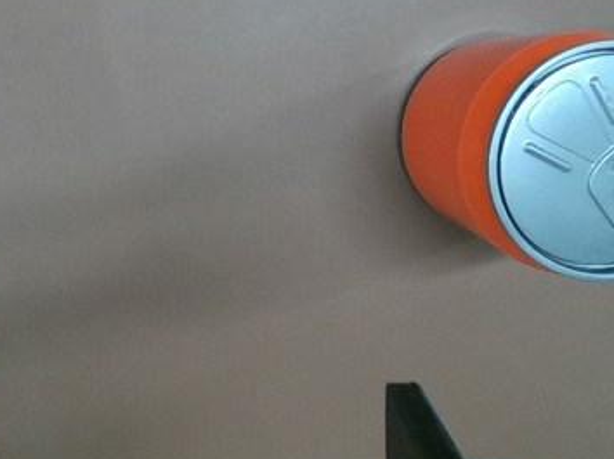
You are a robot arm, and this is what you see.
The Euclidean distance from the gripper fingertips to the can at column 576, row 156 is 14.9 inches.
